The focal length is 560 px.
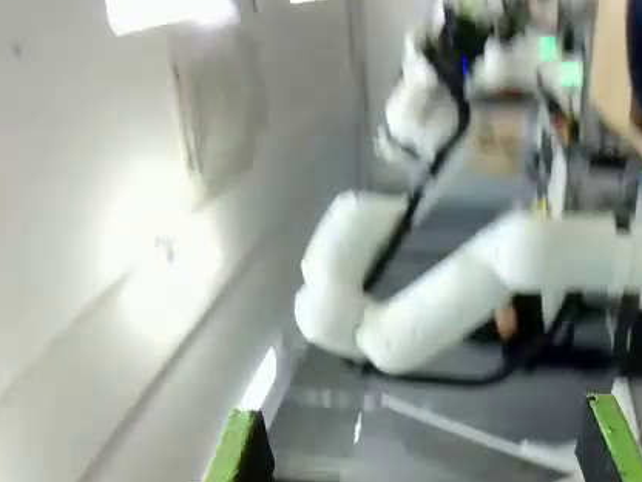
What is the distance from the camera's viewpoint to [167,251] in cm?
272.0

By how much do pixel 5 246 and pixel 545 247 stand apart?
174.5 cm

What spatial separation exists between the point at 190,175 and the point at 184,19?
0.805 m

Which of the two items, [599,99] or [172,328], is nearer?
[599,99]

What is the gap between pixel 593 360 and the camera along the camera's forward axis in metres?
2.731

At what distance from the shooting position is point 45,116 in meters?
1.897

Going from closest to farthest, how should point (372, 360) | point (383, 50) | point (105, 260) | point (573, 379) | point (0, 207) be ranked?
1. point (372, 360)
2. point (0, 207)
3. point (105, 260)
4. point (573, 379)
5. point (383, 50)

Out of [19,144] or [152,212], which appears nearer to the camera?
[19,144]

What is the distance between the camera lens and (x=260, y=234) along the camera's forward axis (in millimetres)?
3653

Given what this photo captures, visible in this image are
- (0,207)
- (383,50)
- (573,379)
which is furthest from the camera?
(383,50)

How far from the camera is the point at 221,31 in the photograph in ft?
9.961

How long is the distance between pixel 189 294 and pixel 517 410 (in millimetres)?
2031

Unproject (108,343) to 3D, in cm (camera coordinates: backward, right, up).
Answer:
(-232.1, -93.2, -43.2)

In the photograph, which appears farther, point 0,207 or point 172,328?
point 172,328

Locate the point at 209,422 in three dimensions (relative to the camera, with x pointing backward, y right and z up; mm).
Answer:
(-3015, -643, -1001)

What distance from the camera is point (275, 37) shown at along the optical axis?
3.666m

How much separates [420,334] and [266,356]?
9.449 feet

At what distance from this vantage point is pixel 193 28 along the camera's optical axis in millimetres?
2776

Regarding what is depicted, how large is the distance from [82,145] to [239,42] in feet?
4.761

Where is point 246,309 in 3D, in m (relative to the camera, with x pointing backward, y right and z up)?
(-3.420, -0.461, -0.415)

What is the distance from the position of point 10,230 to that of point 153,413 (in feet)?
3.987

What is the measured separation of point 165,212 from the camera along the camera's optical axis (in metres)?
2.706

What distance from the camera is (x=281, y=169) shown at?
3870mm
